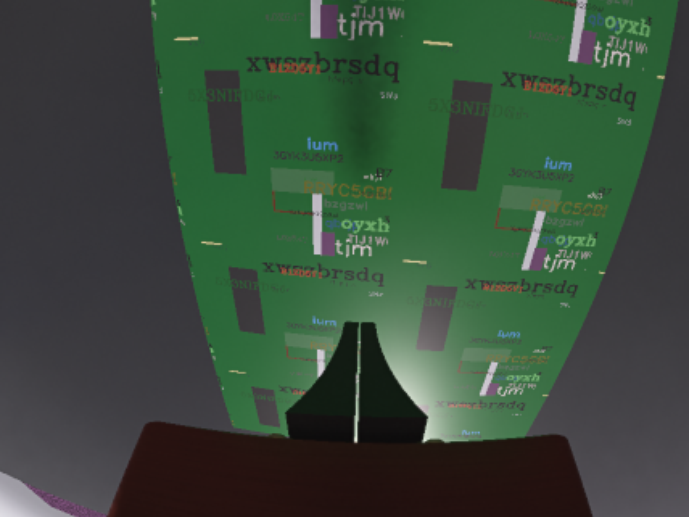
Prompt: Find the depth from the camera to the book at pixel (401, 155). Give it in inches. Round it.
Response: 5 inches

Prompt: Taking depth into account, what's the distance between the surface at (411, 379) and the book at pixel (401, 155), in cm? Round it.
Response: 10 centimeters

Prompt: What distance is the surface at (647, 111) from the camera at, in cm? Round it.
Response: 11 centimeters

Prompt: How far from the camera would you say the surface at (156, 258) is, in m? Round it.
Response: 0.19 meters

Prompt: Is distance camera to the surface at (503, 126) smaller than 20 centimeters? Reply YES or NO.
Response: YES

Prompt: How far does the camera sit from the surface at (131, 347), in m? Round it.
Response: 0.23 meters

